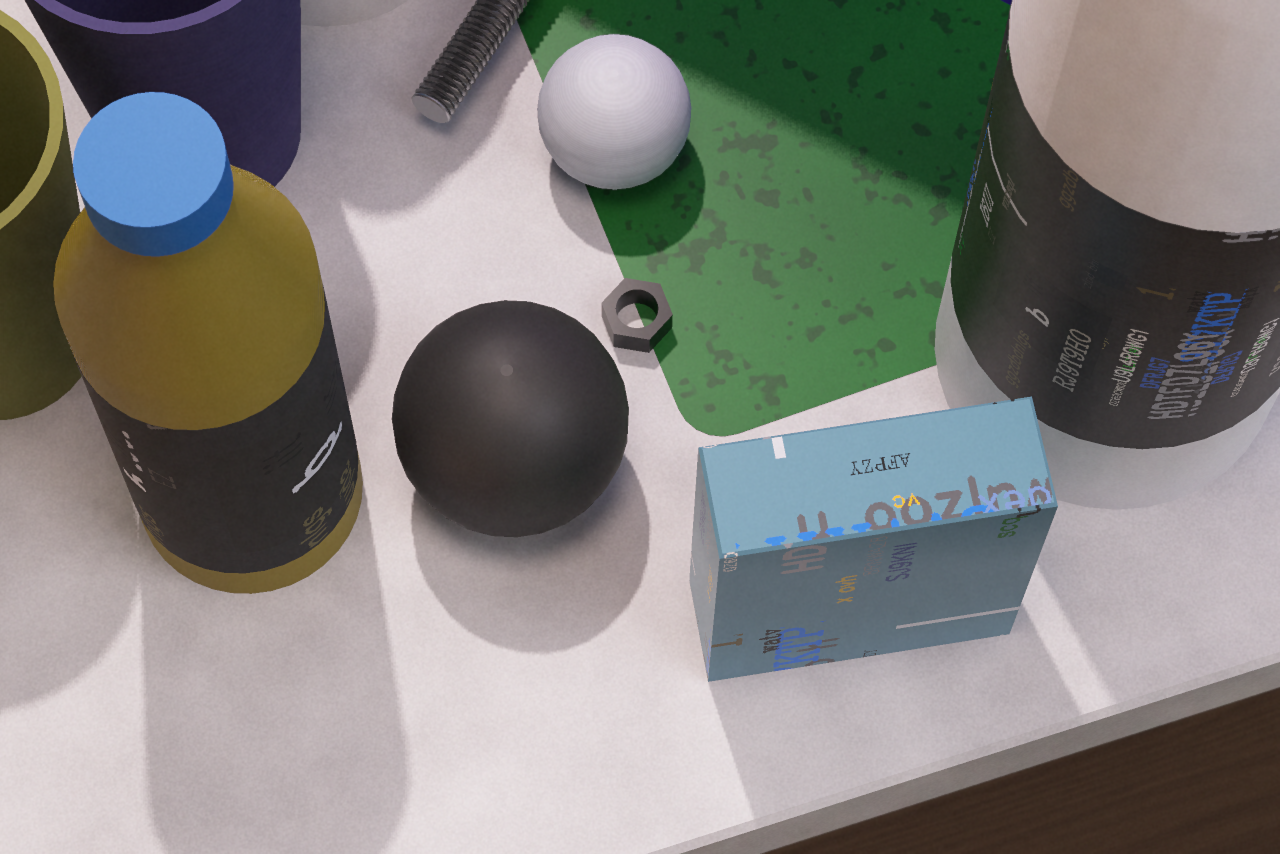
i need the depth for the box at (867, 537)
Give it in centimetres. Digits only.
64.6
i need the depth for point (35, 64)
Give it in centimetres. Digits only.
66.4
i need the depth for the nut at (637, 296)
Give it in centimetres. Digits only.
75.9
i need the depth for point (100, 490)
Give it in centimetres. Digits only.
74.2
i need the depth for the bottle at (207, 349)
Give it in centimetres. Digits only.
61.1
i need the depth for the ball at (614, 111)
Give it in centimetres. Digits only.
74.2
